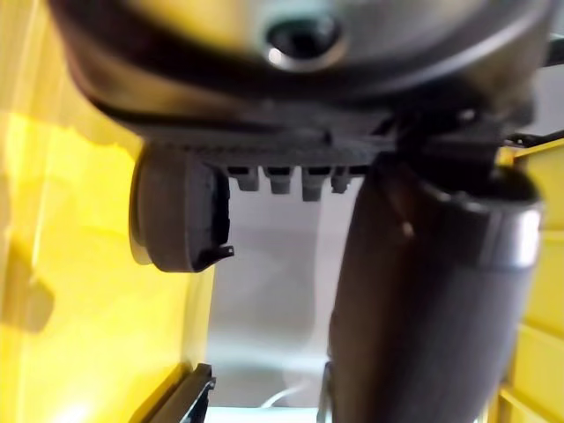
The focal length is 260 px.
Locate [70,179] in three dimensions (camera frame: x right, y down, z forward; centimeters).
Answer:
(-11.9, -2.5, 14.3)

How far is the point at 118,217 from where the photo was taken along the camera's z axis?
0.190m

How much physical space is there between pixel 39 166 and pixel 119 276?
0.336 feet

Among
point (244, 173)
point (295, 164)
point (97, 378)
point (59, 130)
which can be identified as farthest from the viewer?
point (97, 378)

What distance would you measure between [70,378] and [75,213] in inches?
3.89

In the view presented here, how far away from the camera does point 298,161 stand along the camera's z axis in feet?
0.235

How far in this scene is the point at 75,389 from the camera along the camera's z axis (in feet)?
0.534

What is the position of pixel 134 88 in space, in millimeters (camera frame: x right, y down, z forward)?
(-27, -24, 46)

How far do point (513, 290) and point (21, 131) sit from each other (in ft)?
0.570

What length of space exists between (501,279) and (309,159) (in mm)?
47

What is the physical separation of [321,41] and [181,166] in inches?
6.74

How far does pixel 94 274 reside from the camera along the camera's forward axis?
0.171 meters

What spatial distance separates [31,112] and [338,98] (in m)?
0.145

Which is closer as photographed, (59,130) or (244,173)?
(244,173)

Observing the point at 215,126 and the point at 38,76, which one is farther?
the point at 38,76

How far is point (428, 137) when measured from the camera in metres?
0.048

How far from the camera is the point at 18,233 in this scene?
0.115 m

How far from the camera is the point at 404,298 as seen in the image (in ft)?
0.151

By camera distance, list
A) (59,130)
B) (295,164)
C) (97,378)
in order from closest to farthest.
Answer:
1. (295,164)
2. (59,130)
3. (97,378)

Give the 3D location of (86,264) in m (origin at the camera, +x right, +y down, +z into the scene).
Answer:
(-0.125, 0.024, 0.162)

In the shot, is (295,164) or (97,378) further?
(97,378)

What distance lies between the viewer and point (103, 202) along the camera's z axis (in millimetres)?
172

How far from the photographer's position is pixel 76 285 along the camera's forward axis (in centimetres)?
15.4
